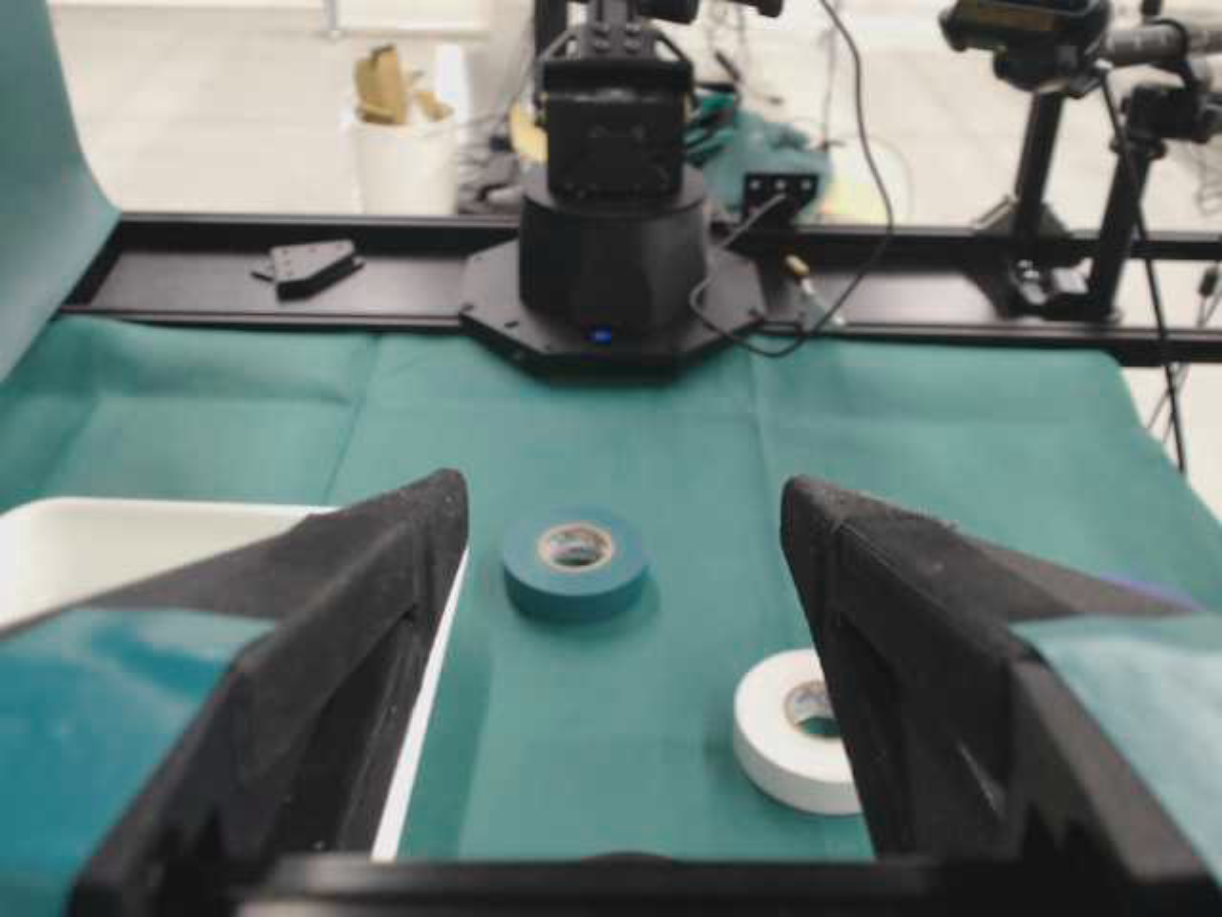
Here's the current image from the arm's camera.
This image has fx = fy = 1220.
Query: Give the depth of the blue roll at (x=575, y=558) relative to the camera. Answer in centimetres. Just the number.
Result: 59.6
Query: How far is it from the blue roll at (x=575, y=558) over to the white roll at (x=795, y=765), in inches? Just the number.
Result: 6.5
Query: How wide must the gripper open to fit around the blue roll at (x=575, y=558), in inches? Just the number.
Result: 2.7
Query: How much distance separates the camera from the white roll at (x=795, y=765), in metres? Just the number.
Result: 0.476
